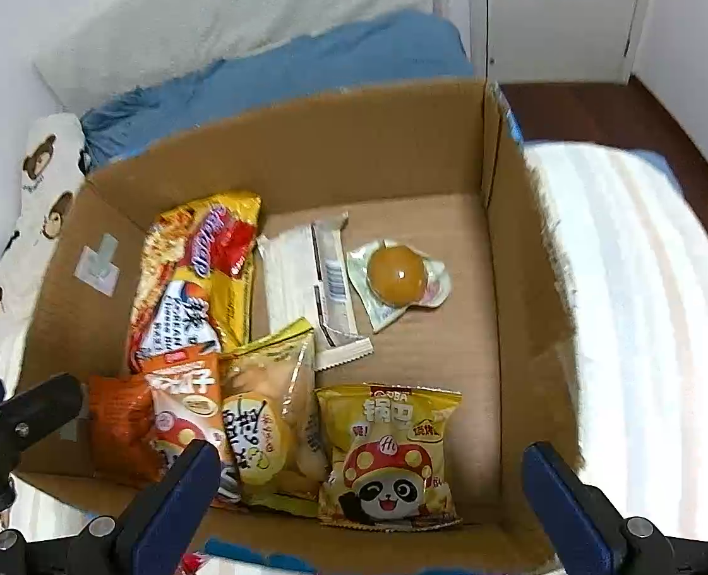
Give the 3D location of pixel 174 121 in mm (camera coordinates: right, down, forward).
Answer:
(-585, -558, 1104)

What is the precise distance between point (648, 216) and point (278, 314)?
0.30 meters

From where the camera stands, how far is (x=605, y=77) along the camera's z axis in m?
1.51

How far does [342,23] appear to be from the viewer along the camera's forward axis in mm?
1211

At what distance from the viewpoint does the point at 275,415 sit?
20.9cm

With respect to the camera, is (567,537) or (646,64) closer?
(567,537)

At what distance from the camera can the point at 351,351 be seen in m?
0.26

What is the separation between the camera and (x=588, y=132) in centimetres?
136.6

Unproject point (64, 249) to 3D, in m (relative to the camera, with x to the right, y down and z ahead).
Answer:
(-0.244, -0.040, 0.263)

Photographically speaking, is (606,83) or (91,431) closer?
(91,431)

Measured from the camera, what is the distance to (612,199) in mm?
263

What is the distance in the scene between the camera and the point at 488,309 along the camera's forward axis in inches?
10.02

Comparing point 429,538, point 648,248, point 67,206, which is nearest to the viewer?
point 429,538

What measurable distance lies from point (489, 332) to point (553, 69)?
1899 mm

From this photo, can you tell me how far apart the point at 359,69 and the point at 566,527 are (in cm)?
116.5

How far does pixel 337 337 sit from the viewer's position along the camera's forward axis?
0.25 meters

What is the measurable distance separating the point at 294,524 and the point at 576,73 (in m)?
2.14
